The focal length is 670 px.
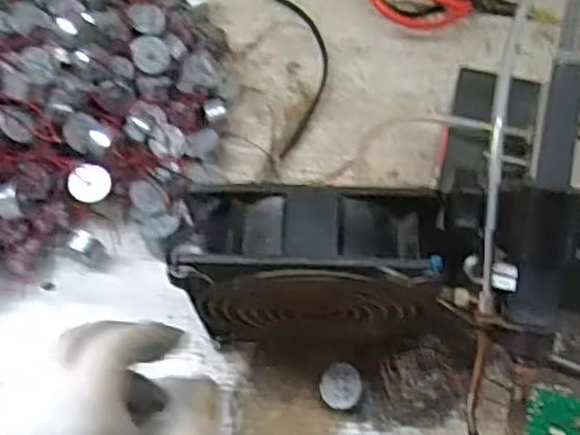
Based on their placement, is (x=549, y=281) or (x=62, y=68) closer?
(x=549, y=281)

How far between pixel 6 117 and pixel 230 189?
172 millimetres

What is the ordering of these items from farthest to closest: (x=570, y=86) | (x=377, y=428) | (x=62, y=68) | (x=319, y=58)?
(x=319, y=58) > (x=62, y=68) > (x=377, y=428) > (x=570, y=86)

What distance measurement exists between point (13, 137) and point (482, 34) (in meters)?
0.329

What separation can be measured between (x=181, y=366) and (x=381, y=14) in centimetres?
29.2

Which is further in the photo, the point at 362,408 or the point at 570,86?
the point at 362,408

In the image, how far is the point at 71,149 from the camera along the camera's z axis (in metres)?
0.419

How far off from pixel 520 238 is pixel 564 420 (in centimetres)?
10.7

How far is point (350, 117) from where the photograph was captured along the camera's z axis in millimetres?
467

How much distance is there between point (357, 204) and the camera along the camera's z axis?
0.307 meters

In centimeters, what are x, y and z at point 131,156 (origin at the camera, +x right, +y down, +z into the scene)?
(-9.9, -3.8, 42.9)

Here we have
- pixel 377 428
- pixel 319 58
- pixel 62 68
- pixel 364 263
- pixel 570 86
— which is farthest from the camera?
pixel 319 58

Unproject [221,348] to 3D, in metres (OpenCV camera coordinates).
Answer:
(-0.040, 0.076, 0.395)

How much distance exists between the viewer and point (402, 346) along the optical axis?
1.290ft

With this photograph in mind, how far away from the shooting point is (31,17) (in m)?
0.445

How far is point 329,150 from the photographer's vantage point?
1.494 feet

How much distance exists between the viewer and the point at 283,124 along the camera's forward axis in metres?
0.464

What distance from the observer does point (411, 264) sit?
0.292 m

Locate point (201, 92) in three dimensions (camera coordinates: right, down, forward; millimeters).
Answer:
(-59, -84, 453)

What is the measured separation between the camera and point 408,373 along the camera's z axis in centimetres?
38.6

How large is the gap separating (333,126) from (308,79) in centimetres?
4.4

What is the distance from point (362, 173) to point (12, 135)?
217 mm

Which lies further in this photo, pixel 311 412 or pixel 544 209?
pixel 311 412
